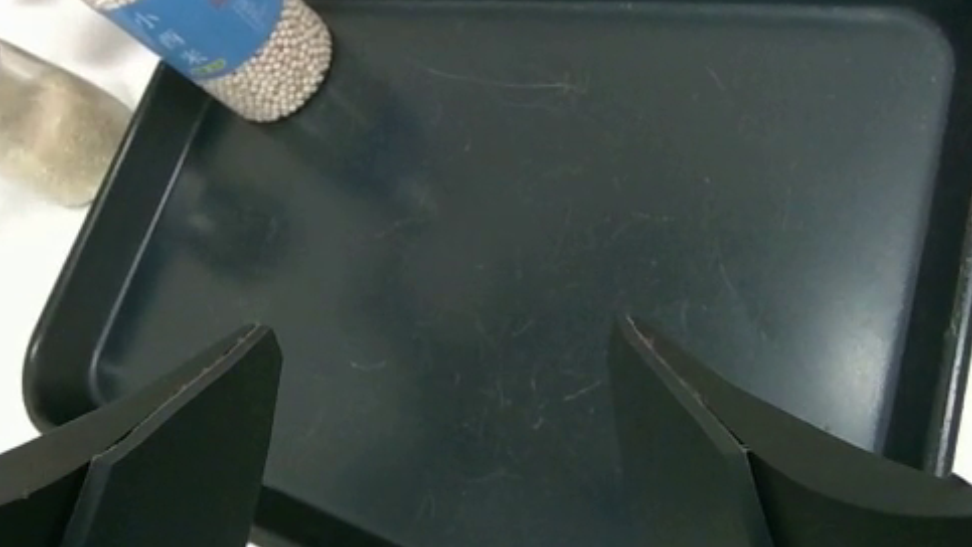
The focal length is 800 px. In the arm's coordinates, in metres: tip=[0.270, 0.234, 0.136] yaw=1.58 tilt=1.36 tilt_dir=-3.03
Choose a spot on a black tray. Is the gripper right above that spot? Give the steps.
Black tray: pixel (731, 137)
Where the gripper would land: (619, 449)
Error right in the picture: about 0.050 m
Error up in the picture: about 0.097 m
Picture right, in the arm's axes = (cos(yaw), sin(yaw)) = (cos(1.58), sin(1.58)) = (-0.009, 1.000)
Picture up, in the arm's axes = (-sin(yaw), cos(yaw)) = (-1.000, -0.009)
Move = error right * picture right + error up * picture up = 0.050 * (-0.009, 1.000) + 0.097 * (-1.000, -0.009) = (-0.097, 0.049) m
Target = tip + move = (0.270, 0.234) + (-0.097, 0.049) = (0.173, 0.283) m
Distance to move = sqrt((-0.097)^2 + 0.049^2) = 0.109 m
Lined up (within 0.02 m)? 0.109 >= 0.02, so no
